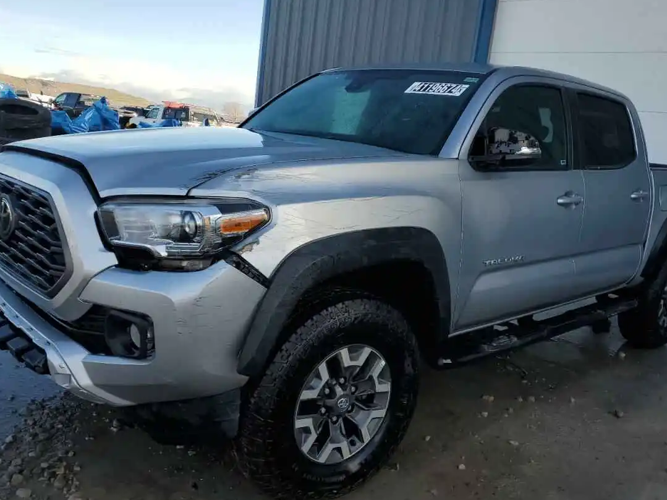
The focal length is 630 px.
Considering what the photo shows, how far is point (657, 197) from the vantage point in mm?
4291

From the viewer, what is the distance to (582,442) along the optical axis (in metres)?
3.30

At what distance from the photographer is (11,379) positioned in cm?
339

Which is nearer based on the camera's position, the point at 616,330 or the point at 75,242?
the point at 75,242

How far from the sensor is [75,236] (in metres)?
2.08

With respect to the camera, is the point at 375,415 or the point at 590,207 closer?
the point at 375,415

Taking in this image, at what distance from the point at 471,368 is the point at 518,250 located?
1342 mm

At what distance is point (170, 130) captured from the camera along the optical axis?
3.10 metres

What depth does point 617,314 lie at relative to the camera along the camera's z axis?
171 inches

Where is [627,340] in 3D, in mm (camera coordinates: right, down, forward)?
(2404, 739, 5067)

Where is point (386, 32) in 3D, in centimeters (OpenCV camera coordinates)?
(73, -297, 862)

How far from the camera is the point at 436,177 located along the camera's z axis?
269 centimetres

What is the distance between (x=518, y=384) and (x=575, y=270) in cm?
87

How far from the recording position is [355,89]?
139 inches

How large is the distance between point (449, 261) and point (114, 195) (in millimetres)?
1399

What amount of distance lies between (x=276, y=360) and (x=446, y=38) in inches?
274

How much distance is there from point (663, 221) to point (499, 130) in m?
2.19

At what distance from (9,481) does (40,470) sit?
0.12 metres

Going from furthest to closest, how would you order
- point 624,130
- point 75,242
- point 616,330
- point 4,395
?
point 616,330 > point 624,130 > point 4,395 > point 75,242

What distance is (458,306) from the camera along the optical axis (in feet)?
9.48

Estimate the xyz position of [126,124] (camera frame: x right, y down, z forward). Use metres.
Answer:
(-6.53, -3.96, 20.20)

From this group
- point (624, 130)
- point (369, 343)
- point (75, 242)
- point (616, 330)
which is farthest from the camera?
point (616, 330)

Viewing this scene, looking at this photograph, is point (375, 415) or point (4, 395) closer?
point (375, 415)
